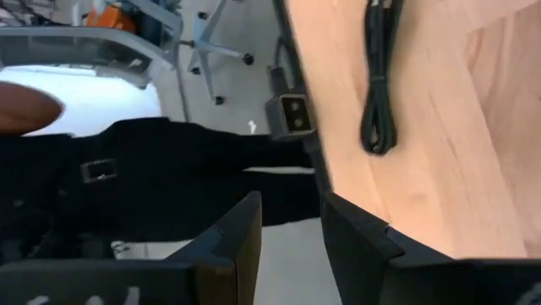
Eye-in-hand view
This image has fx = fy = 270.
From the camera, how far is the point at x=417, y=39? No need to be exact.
222 millimetres.

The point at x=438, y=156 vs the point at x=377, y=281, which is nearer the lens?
The point at x=377, y=281.

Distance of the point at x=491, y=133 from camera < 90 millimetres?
No.

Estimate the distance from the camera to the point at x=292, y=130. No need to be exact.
282 millimetres.

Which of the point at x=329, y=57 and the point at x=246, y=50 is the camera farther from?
The point at x=246, y=50.

